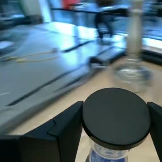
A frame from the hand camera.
Q1. Say whether the small blue-based hourglass seen at column 115, row 119 is less than 0.3in from the pincer tips. Reply YES or NO.
A1. NO

